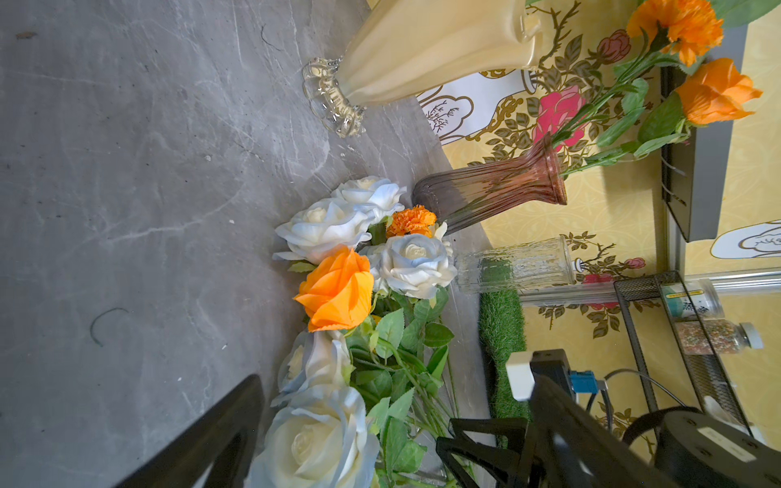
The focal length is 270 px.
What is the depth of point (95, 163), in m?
0.166
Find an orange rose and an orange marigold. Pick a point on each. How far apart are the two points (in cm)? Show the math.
Orange rose: pixel (334, 292), depth ≈ 20.2 cm
Orange marigold: pixel (687, 17), depth ≈ 23.9 cm
Gap across the image ≈ 37.4 cm
Depth gap = 23.9 - 20.2 = 3.7 cm
Total distance = √(gap across the image² + depth gap²) = √(37.4² + 3.7²) = 37.6 cm
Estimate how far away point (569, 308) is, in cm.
88.2
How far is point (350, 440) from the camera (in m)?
0.172
